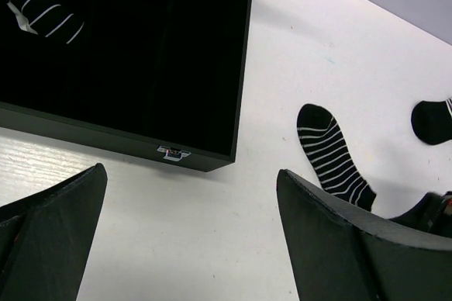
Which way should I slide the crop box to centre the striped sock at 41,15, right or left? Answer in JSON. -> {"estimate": "left"}
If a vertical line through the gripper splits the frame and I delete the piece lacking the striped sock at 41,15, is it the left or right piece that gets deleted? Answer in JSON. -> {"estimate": "right"}
